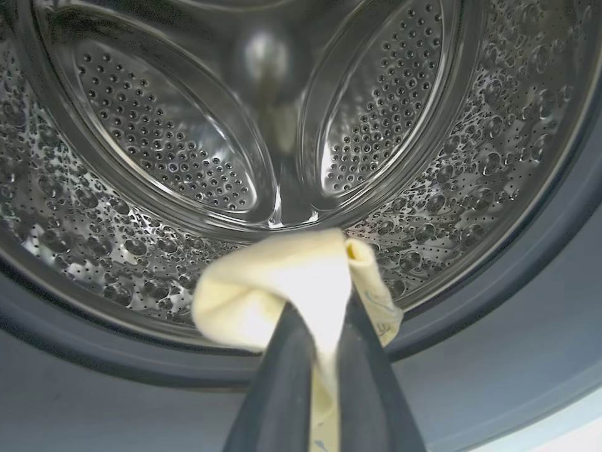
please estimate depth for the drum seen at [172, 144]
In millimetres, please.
Maybe 407 millimetres.
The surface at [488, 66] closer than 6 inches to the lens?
No
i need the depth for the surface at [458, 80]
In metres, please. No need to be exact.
The camera is 0.38 metres from the surface at [458, 80].
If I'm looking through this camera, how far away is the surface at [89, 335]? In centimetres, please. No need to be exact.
Close to 18 centimetres.
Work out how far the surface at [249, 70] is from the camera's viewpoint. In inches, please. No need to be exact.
14 inches from the camera.
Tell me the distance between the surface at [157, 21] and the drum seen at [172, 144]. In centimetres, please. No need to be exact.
Roughly 14 centimetres.
